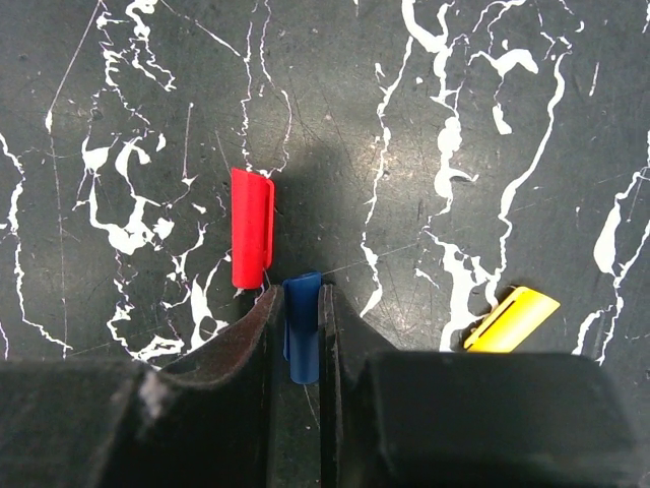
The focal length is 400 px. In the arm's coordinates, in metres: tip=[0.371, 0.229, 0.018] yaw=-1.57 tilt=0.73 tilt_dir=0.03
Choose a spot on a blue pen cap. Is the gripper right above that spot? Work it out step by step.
Blue pen cap: pixel (301, 290)
Going straight down, the gripper lands at: (304, 292)
Offset right in the image ≈ -0.001 m
Offset up in the image ≈ 0.002 m
Image right, in the arm's axes = (cos(yaw), sin(yaw)) = (cos(-1.57), sin(-1.57)) = (0.001, -1.000)
Image up, in the arm's axes = (-sin(yaw), cos(yaw)) = (1.000, 0.001)
Move = offset right · image right + offset up · image up = -0.001 · (0.001, -1.000) + 0.002 · (1.000, 0.001) = (0.002, 0.001) m
Goal = tip + move = (0.371, 0.229) + (0.002, 0.001) = (0.373, 0.230) m
Length of the move = √(0.002² + 0.001²) = 0.002 m
Lined up (within 0.02 m)? 0.002 < 0.02, so yes
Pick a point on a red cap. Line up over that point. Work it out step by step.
Red cap: pixel (254, 192)
Going straight down, the gripper lands at: (304, 292)
Offset right in the image ≈ -0.017 m
Offset up in the image ≈ 0.037 m
Image right, in the arm's axes = (cos(yaw), sin(yaw)) = (cos(-1.57), sin(-1.57)) = (0.001, -1.000)
Image up, in the arm's axes = (-sin(yaw), cos(yaw)) = (1.000, 0.001)
Move = offset right · image right + offset up · image up = -0.017 · (0.001, -1.000) + 0.037 · (1.000, 0.001) = (0.037, 0.017) m
Goal = tip + move = (0.371, 0.229) + (0.037, 0.017) = (0.408, 0.246) m
Length of the move = √(0.037² + 0.017²) = 0.041 m
Lined up already (within 0.02 m)? 0.041 ≥ 0.02, so no
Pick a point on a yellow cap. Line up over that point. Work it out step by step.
Yellow cap: pixel (513, 320)
Going straight down, the gripper lands at: (304, 292)
Offset right in the image ≈ 0.078 m
Offset up in the image ≈ -0.009 m
Image right, in the arm's axes = (cos(yaw), sin(yaw)) = (cos(-1.57), sin(-1.57)) = (0.001, -1.000)
Image up, in the arm's axes = (-sin(yaw), cos(yaw)) = (1.000, 0.001)
Move = offset right · image right + offset up · image up = 0.078 · (0.001, -1.000) + (-0.009) · (1.000, 0.001) = (-0.009, -0.078) m
Goal = tip + move = (0.371, 0.229) + (-0.009, -0.078) = (0.362, 0.151) m
Length of the move = √((-0.009)² + (-0.078)²) = 0.079 m
Lined up already (within 0.02 m)? 0.079 ≥ 0.02, so no
